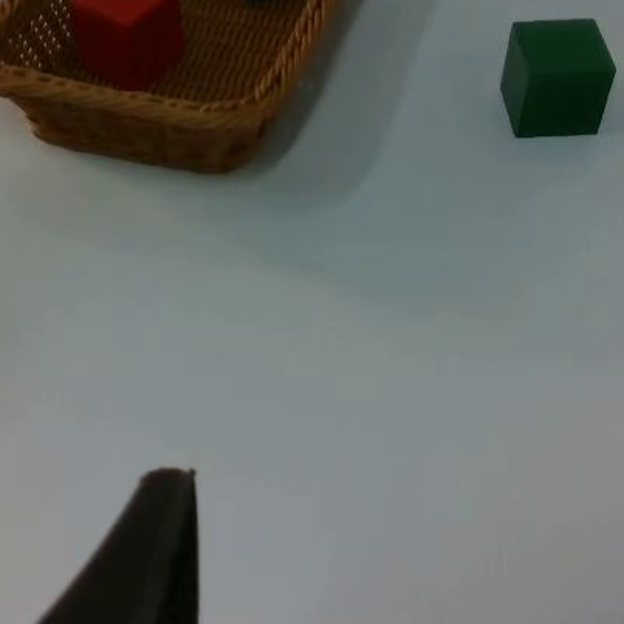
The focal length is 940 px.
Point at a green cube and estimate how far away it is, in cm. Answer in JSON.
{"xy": [558, 75], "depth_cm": 53.3}
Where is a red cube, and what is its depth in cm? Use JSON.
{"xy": [129, 16], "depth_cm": 56.6}
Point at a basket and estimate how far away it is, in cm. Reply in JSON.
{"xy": [200, 120], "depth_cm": 49.5}
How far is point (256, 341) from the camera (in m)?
0.48
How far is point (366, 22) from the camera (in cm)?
65.5
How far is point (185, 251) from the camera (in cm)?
52.5
